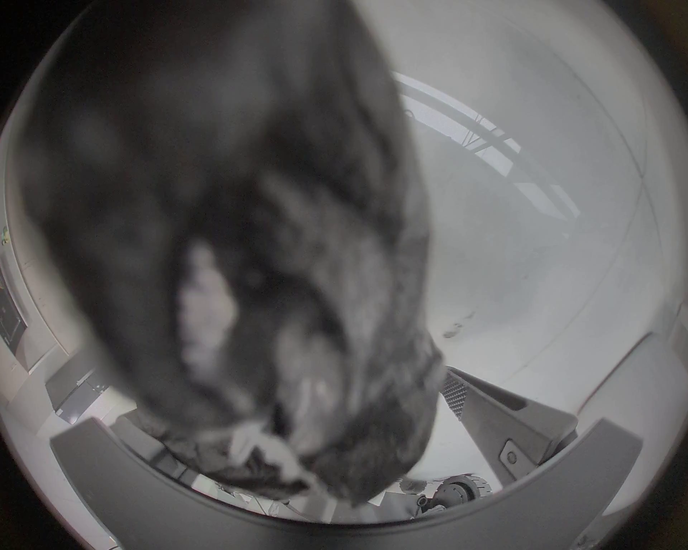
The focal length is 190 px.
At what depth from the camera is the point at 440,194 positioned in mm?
108
